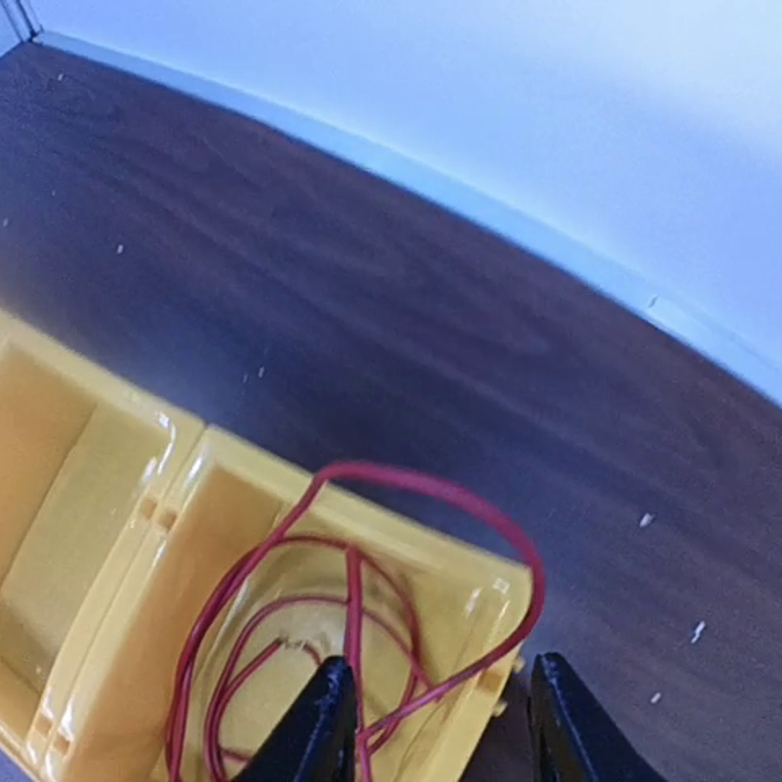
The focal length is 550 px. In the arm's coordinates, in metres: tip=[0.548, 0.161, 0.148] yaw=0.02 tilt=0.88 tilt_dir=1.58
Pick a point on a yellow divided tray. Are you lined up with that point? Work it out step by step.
Yellow divided tray: at (80, 512)
Spot straight below the gripper: (440, 664)
Offset right in the picture ≈ -0.179 m
Offset up in the picture ≈ 0.060 m
Picture right, in the arm's axes = (cos(yaw), sin(yaw)) = (cos(0.02), sin(0.02)) = (1.000, 0.020)
Picture up, in the arm's axes = (-sin(yaw), cos(yaw)) = (-0.020, 1.000)
Move = offset right · picture right + offset up · picture up = -0.179 · (1.000, 0.020) + 0.060 · (-0.020, 1.000) = (-0.180, 0.056) m
New position = tip + move = (0.548, 0.161) + (-0.180, 0.056) = (0.368, 0.217) m
Length of the move = √((-0.180)² + 0.056²) = 0.189 m
Lined up (within 0.02 m)? 0.189 ≥ 0.02, so no
